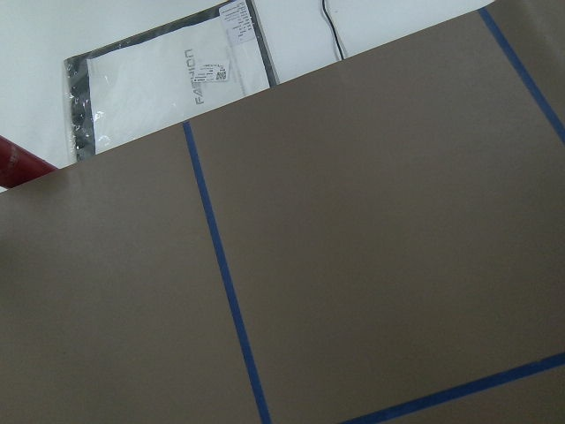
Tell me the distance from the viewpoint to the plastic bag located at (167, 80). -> 68.0 centimeters from the camera.
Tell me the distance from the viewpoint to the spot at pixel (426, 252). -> 42.7 centimeters from the camera.
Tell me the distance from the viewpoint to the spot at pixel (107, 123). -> 67.4 centimeters from the camera.
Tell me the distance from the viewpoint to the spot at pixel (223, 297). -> 45.0 centimeters from the camera.
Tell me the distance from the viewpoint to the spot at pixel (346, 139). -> 48.1 centimeters from the camera.
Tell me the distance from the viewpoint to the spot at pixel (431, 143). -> 46.1 centimeters from the camera.
